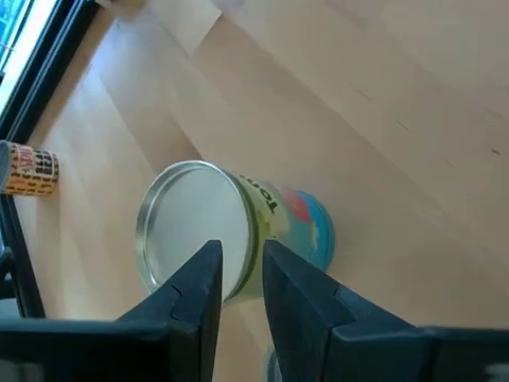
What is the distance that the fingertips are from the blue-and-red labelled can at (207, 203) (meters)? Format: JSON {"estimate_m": 0.043}
